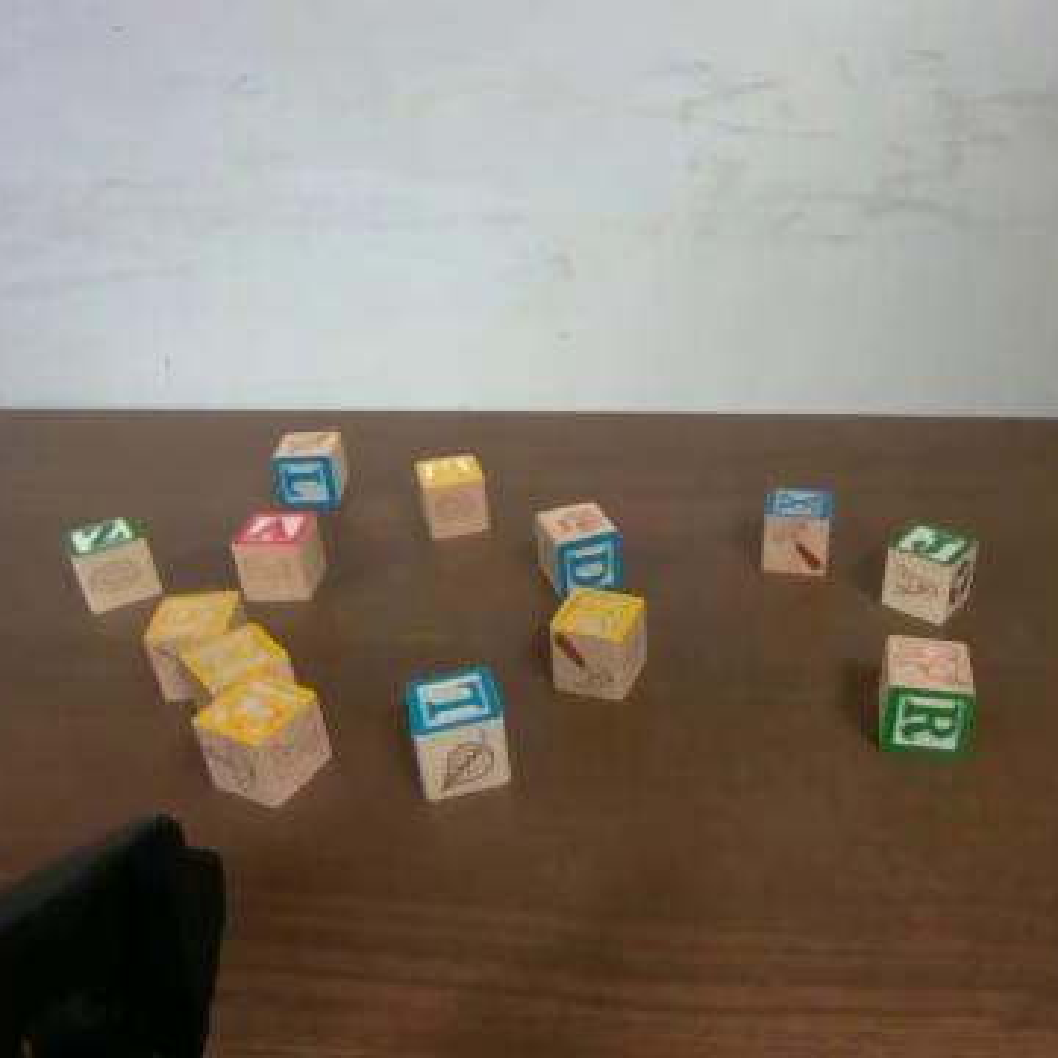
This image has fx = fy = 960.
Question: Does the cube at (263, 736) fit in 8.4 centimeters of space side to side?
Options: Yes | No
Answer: Yes

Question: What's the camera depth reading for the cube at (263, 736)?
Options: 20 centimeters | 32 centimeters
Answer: 32 centimeters

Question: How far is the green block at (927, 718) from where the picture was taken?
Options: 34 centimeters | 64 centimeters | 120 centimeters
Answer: 34 centimeters

